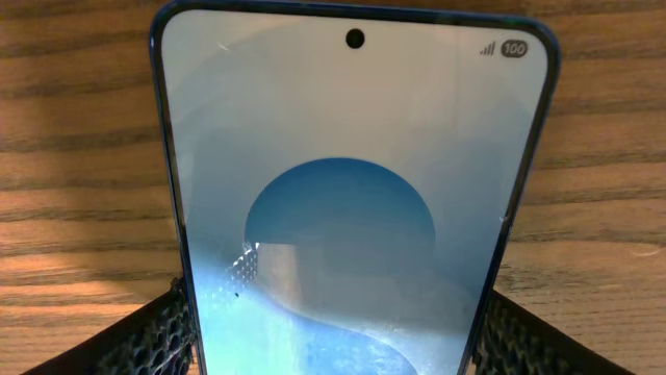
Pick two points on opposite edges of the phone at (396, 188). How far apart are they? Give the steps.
True span: about 7.6 cm
Opposite edges: (172, 188), (521, 188)
Span in the image = 521 - 172 = 349 px
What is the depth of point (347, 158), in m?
0.07
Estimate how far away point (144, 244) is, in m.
0.09
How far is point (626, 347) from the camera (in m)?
0.10
